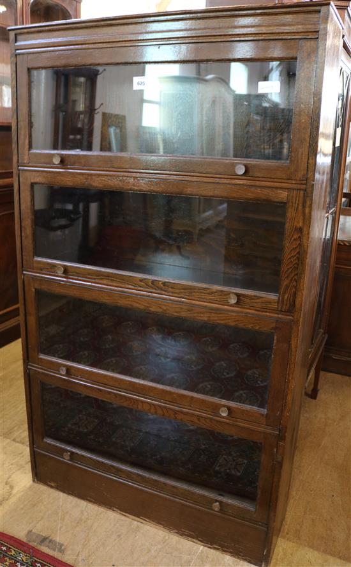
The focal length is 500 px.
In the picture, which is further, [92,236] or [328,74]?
[92,236]

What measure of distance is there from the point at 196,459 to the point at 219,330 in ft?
1.61

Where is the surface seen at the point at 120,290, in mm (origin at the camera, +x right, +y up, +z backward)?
(-175, -22, -1598)

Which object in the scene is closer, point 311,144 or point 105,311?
point 311,144

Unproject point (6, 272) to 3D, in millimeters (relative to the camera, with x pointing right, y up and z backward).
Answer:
(-1066, 68, -3176)

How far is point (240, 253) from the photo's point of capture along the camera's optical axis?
146cm

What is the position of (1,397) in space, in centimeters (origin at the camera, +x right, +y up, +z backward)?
(-90, -59, -260)

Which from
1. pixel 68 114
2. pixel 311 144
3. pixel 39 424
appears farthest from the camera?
pixel 39 424

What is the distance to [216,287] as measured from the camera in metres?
1.46

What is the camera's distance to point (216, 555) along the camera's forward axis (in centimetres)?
169

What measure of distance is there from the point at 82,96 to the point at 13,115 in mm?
249

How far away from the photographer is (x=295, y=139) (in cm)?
127

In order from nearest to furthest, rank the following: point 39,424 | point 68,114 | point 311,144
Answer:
point 311,144
point 68,114
point 39,424

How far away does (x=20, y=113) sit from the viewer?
1.58 meters

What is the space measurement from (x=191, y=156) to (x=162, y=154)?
9 cm

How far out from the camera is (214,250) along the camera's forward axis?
59.2 inches

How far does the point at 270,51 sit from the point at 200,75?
199 mm

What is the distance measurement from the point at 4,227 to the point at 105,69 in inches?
73.1

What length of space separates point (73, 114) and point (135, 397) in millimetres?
927

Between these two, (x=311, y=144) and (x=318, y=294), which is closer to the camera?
(x=311, y=144)

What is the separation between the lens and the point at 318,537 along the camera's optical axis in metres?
1.78

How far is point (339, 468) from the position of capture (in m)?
2.13

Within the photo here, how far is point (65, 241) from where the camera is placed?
65.9 inches
